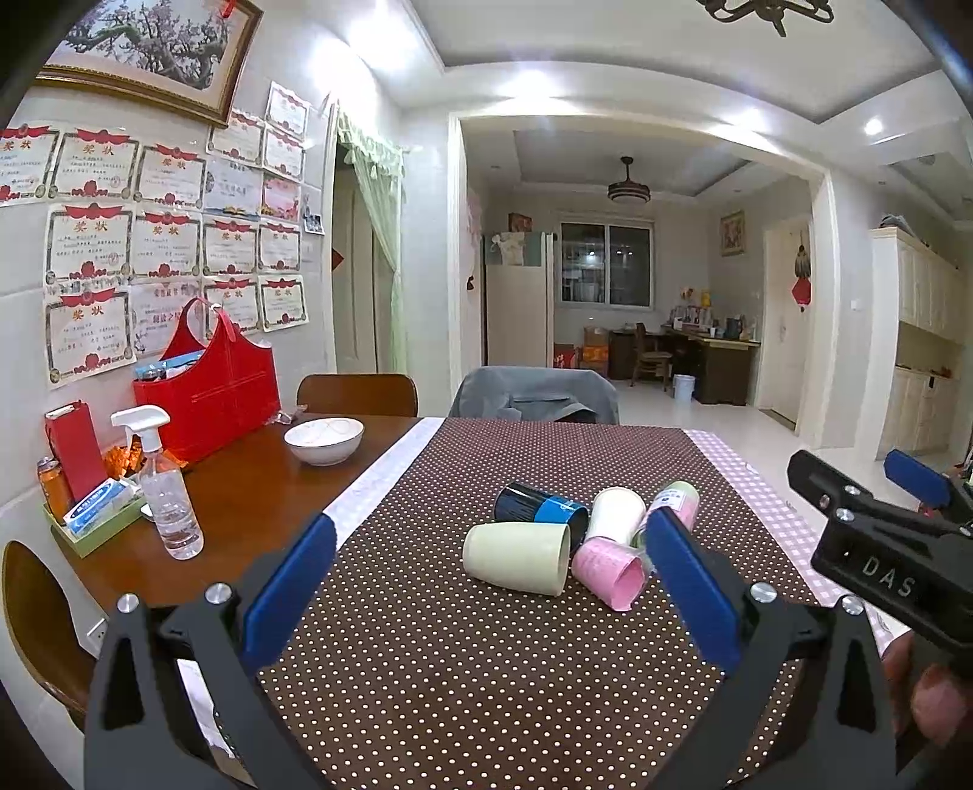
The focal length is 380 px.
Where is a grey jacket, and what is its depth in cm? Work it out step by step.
Position in the image: (491, 393)
Endpoints: (458, 391), (616, 397)
Size in pixels = sqrt((616 - 458)**2 + (397 - 391)**2) = 158 px
Physical size ~ 49.3 cm
Depth = focal length * physical size / size in pixels = 380 * 49.3 / 158 = 118.6 cm
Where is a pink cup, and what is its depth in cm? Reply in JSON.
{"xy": [609, 569], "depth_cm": 33.2}
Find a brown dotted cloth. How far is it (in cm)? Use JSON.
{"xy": [417, 673], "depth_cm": 26.2}
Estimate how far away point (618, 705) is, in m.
0.22
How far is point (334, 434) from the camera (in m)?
0.76
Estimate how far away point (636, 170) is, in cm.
347.5
